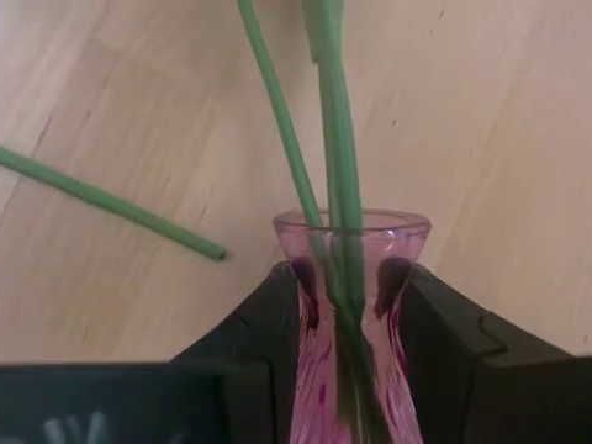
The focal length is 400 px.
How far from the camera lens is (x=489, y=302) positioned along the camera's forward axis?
151mm

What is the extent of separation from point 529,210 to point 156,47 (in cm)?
14.9

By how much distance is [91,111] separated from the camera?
0.125 m

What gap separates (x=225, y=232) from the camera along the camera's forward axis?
5.20 inches

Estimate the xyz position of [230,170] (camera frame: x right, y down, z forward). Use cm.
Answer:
(-2.2, -1.7, 13.3)

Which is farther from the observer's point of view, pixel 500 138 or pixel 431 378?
pixel 500 138

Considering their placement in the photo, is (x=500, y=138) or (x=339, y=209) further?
(x=500, y=138)

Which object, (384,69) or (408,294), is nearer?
(408,294)

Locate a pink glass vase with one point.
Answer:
(350,358)

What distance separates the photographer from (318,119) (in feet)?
0.457

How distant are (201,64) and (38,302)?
90mm

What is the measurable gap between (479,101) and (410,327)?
109 mm

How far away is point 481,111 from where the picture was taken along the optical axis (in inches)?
6.00

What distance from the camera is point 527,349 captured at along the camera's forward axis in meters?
0.064

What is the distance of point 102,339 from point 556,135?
0.599 ft

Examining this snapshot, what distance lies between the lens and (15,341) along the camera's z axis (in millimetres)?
119

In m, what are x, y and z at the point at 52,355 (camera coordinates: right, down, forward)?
(-0.074, 0.040, 0.121)

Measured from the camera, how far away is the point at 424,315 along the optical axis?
7.7 cm
